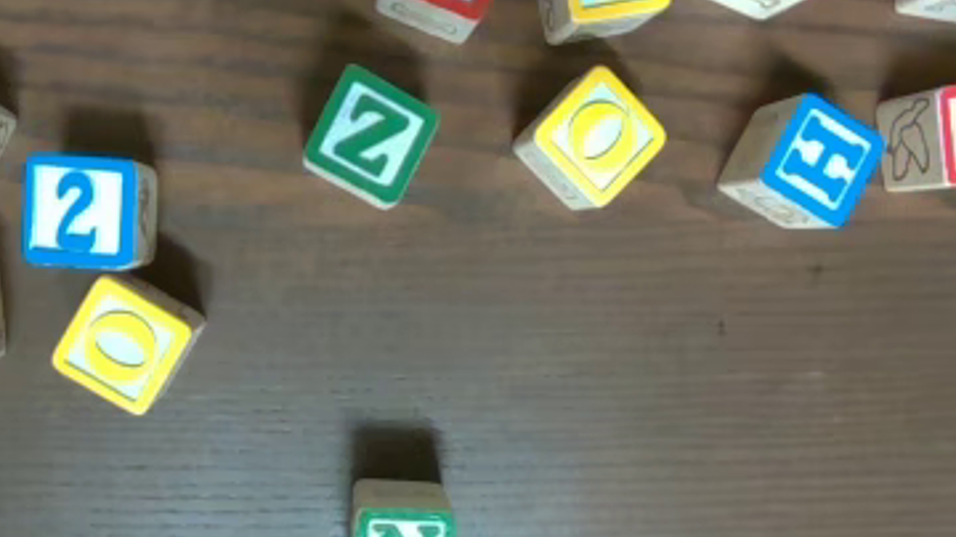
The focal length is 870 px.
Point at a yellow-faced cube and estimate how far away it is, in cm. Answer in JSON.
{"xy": [134, 330], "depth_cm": 24.0}
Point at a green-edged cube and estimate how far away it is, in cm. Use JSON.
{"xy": [370, 142], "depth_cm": 24.1}
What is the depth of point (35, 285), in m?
0.265
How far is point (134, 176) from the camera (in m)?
0.234
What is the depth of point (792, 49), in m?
0.280
